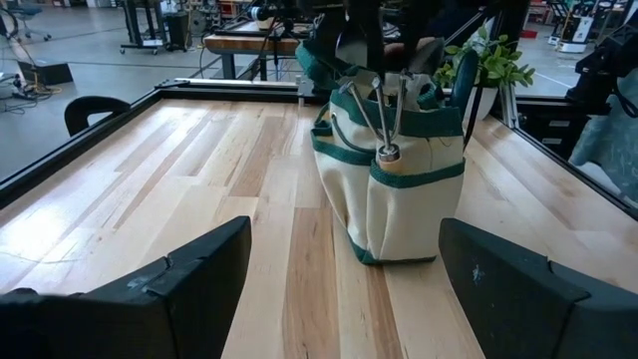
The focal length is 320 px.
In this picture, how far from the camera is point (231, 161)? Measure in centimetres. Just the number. 50.1
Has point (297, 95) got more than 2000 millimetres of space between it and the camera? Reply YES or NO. NO
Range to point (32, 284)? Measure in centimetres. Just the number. 28.7
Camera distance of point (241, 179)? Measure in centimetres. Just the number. 45.3
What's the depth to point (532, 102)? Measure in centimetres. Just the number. 76.7
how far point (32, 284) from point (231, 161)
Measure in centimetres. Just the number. 27.5
